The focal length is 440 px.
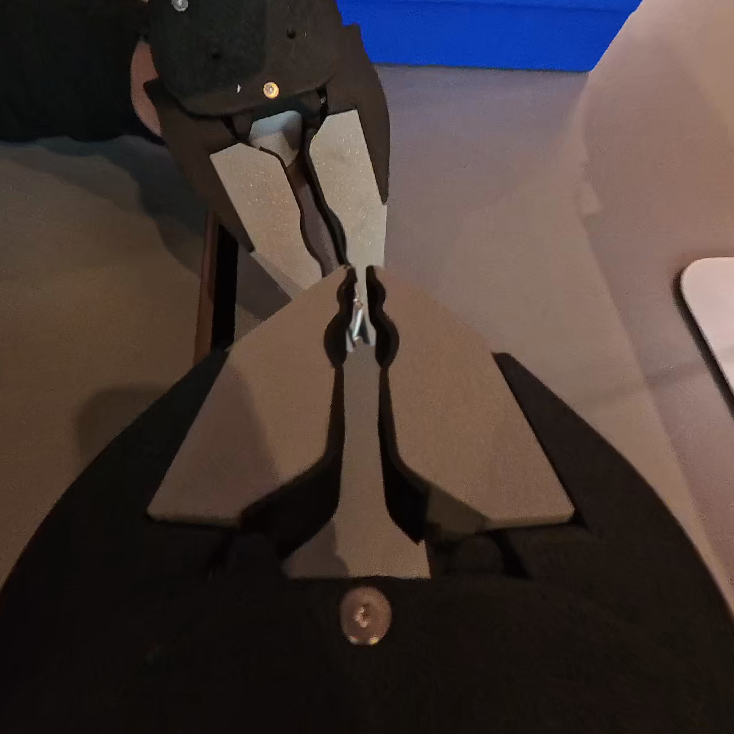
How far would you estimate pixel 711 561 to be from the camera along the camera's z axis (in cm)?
21.7

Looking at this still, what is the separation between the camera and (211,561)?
0.062 m

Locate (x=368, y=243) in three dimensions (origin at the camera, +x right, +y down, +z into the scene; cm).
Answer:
(0.0, -5.6, 18.6)

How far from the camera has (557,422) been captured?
0.081 m

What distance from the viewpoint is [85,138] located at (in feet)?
0.885

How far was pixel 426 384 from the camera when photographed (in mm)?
89

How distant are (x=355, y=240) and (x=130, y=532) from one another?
14.6cm

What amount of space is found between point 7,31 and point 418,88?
0.266 m

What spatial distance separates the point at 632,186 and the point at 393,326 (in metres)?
0.298

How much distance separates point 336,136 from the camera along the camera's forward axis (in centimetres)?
17.2

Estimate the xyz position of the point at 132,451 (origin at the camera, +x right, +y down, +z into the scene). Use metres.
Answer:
(-0.039, 0.013, 0.075)

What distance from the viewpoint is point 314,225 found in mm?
270

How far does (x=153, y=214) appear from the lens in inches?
10.38

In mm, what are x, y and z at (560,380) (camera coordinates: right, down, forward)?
(105, 4, 245)

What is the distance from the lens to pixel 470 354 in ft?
0.314

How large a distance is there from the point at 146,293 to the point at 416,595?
24.0cm
